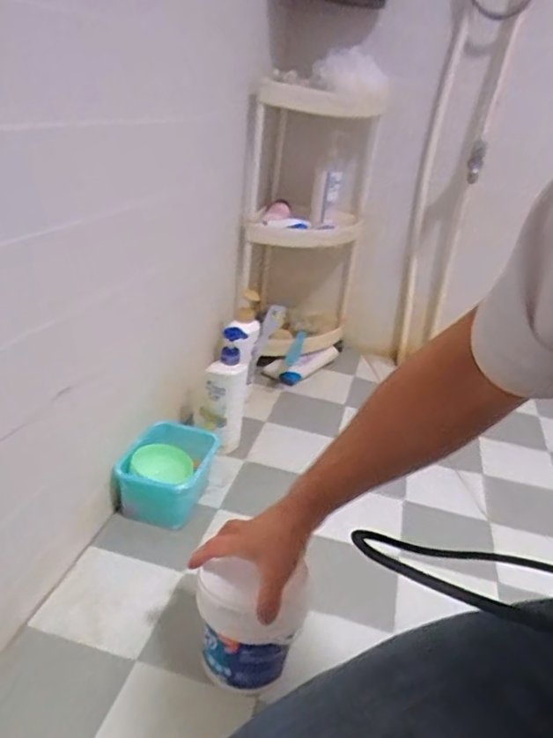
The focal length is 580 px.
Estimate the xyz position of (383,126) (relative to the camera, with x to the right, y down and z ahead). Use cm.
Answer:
(25.3, -57.3, 136.8)

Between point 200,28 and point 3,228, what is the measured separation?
59.1 centimetres

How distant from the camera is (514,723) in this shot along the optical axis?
33.4 centimetres

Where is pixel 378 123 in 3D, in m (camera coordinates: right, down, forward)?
(0.240, -0.579, 1.368)

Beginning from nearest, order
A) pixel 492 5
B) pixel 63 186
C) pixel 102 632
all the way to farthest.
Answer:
1. pixel 63 186
2. pixel 102 632
3. pixel 492 5

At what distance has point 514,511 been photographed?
111.1 cm

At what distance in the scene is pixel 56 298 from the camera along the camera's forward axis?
0.658m

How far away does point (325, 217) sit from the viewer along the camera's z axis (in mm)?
1431

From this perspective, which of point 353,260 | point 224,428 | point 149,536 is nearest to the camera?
point 149,536

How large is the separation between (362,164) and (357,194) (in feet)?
0.231

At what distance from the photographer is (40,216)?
0.582 m

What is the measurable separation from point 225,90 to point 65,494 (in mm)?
781

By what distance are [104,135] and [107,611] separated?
59.2 cm

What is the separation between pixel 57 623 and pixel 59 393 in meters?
0.293

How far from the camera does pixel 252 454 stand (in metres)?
1.144

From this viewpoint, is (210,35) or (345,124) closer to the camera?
(210,35)

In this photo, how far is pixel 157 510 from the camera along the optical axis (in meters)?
0.923

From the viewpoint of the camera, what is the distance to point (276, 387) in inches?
55.25

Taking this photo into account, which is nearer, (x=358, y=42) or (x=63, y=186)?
(x=63, y=186)

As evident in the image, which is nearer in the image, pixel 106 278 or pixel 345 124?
pixel 106 278

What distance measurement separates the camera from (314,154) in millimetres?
1413

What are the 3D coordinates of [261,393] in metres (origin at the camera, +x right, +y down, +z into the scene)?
(-0.034, 0.057, 1.374)

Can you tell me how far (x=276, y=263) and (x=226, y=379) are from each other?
1.823ft
